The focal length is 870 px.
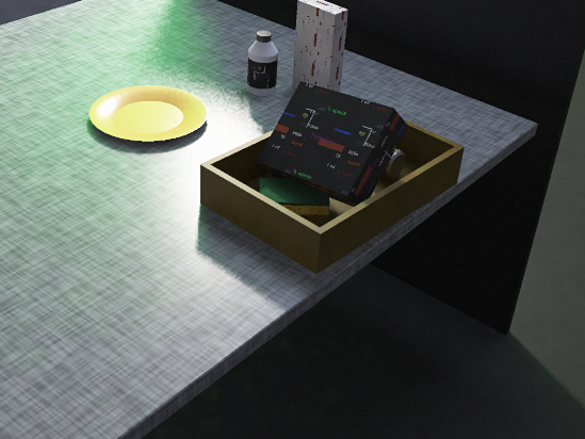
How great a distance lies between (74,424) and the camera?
1.042 m

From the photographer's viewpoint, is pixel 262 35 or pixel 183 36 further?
pixel 183 36

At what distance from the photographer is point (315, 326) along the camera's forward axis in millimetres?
2174

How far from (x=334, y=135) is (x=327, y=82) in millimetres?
359

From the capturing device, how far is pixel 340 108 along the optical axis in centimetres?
142.8

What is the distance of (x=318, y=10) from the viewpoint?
1.683 metres

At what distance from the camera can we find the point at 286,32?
2052 millimetres

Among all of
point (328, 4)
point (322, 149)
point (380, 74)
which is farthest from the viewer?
point (380, 74)

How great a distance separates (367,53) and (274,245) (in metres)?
0.897

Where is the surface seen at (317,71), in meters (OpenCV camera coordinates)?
(0.050, -0.299, 1.751)

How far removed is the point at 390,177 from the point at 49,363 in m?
0.680

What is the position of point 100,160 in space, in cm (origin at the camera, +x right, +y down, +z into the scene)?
(-33.8, -10.4, 153.3)

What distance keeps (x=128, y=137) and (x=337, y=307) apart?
0.867 meters

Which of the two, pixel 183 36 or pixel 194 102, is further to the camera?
pixel 183 36

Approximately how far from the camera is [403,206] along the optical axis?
4.667 feet

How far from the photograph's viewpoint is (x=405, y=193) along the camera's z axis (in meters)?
1.408

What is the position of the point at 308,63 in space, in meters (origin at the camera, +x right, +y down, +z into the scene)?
(0.032, -0.317, 1.758)

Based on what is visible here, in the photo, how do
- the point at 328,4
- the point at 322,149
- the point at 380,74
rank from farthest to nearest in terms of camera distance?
the point at 380,74 → the point at 328,4 → the point at 322,149

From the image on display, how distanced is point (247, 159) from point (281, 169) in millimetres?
69

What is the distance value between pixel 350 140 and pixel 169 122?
42.2cm

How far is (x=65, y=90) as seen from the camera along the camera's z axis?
174.3 cm

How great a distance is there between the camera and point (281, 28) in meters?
2.071
